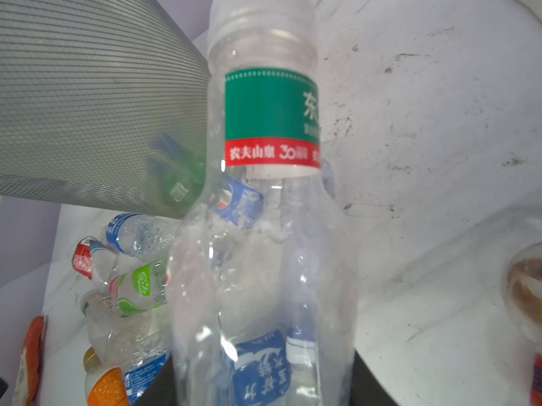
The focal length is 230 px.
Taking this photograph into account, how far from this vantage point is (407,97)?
25.1 centimetres

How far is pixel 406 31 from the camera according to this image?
0.873ft

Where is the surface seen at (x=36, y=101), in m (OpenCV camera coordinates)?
(-0.149, -0.060, 0.137)

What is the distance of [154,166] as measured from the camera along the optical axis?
226mm

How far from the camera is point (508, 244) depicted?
0.193 metres

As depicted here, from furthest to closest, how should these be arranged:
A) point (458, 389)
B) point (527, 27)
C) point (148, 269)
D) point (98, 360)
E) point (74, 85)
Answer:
point (98, 360)
point (148, 269)
point (527, 27)
point (458, 389)
point (74, 85)

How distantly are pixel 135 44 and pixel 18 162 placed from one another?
11.7 cm

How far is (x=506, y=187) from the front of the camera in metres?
0.200

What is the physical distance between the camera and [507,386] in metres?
0.178

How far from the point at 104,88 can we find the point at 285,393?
0.665ft

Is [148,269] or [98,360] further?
[98,360]

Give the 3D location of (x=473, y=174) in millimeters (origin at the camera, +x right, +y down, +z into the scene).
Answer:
(181, -24, 212)

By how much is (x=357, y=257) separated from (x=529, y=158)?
15.9cm

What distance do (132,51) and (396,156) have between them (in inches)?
10.18

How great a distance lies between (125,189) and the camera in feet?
0.739

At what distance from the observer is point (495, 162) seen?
0.207 m

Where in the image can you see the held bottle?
(271, 116)

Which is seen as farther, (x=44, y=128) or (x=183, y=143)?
(x=183, y=143)
